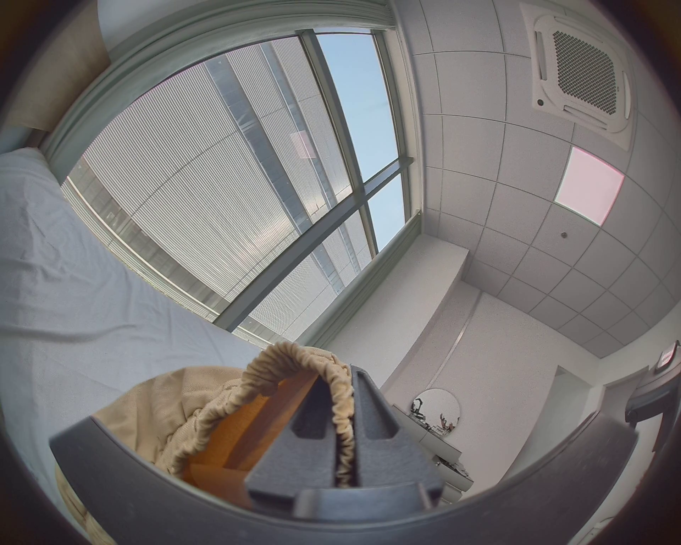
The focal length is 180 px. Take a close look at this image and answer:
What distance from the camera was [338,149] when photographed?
1383mm

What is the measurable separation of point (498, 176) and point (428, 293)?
5.069ft

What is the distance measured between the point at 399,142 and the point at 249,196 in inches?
72.20

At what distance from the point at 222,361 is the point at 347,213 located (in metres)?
1.425

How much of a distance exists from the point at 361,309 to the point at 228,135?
83.55 inches

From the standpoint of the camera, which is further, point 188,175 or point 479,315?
point 479,315

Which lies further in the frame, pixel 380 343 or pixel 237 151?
pixel 380 343

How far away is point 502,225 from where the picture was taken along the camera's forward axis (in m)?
1.663

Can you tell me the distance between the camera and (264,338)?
1.516 m

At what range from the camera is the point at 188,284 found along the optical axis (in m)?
0.966

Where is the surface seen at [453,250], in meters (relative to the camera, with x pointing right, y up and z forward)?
(1.653, 0.323, 2.425)

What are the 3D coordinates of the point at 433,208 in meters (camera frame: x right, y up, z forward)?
(1.295, 0.886, 2.305)

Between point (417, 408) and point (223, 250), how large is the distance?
9.026 feet

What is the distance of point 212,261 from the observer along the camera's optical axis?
1047 mm

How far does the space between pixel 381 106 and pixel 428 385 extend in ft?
11.074

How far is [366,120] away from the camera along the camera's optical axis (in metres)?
1.431

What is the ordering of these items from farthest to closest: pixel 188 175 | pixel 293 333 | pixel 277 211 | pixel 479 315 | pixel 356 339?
pixel 479 315, pixel 356 339, pixel 293 333, pixel 277 211, pixel 188 175

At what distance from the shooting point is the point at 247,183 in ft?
3.329

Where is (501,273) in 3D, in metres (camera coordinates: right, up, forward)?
(2.301, -0.015, 2.094)

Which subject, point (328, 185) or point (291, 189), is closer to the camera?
point (291, 189)

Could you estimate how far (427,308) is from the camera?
2040 millimetres

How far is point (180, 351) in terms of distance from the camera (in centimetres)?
56.6

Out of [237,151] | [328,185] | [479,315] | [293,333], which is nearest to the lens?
[237,151]
